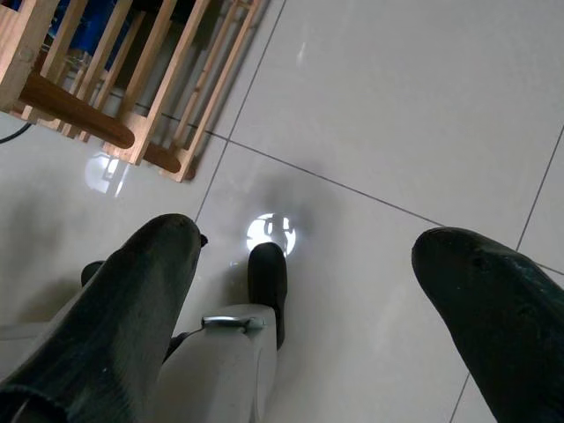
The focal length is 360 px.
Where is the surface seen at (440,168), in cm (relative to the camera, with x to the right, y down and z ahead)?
(29.1, -7.3, 64.2)

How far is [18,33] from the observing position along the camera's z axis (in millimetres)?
210

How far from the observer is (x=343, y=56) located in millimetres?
652

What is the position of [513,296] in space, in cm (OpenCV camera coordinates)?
(4.4, 1.6, 6.6)

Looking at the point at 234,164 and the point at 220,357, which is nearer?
the point at 220,357

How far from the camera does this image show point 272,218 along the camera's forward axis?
0.65 meters

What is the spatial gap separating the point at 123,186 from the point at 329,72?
0.43 metres

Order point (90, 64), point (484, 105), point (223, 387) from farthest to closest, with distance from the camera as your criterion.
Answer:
point (484, 105)
point (90, 64)
point (223, 387)

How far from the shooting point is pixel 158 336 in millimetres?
74

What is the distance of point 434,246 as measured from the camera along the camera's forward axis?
9.0cm

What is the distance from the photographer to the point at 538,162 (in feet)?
2.09

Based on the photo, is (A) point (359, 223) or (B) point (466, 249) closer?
(B) point (466, 249)

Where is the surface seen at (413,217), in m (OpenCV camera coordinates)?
(0.243, 0.015, 0.644)

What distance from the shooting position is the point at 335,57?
652 mm

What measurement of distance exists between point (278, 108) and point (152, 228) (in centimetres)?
60.1

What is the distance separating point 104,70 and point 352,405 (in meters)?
0.73

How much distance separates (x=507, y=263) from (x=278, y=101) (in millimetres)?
623

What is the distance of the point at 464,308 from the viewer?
0.08 meters

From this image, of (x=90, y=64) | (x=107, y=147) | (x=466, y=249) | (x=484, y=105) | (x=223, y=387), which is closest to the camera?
(x=466, y=249)

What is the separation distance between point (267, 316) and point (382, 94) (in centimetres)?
47.0

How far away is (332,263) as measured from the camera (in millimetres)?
646

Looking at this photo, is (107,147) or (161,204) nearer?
(107,147)

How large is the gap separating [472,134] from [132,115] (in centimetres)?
57.1
